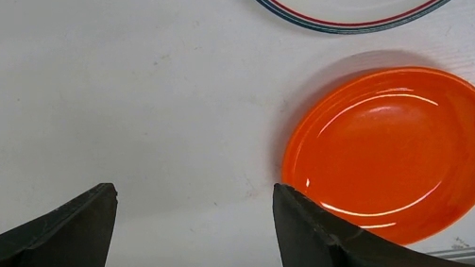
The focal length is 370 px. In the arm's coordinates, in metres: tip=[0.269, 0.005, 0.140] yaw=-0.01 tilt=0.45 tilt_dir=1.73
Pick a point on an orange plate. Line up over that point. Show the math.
Orange plate: at (397, 152)
Spot straight below the gripper: (211, 96)
Offset right in the image ≈ 0.138 m
Offset up in the image ≈ -0.041 m
Image right, in the arm's axes = (cos(yaw), sin(yaw)) = (cos(-0.01), sin(-0.01)) = (1.000, -0.010)
Image up, in the arm's axes = (-sin(yaw), cos(yaw)) = (0.010, 1.000)
Move = offset right · image right + offset up · image up = 0.138 · (1.000, -0.010) + (-0.041) · (0.010, 1.000) = (0.138, -0.042) m
New position = tip + move = (0.269, 0.005) + (0.138, -0.042) = (0.407, -0.037) m
Distance to move = √(0.138² + (-0.042)²) = 0.144 m
Lined up already (within 0.02 m)? 0.144 ≥ 0.02, so no
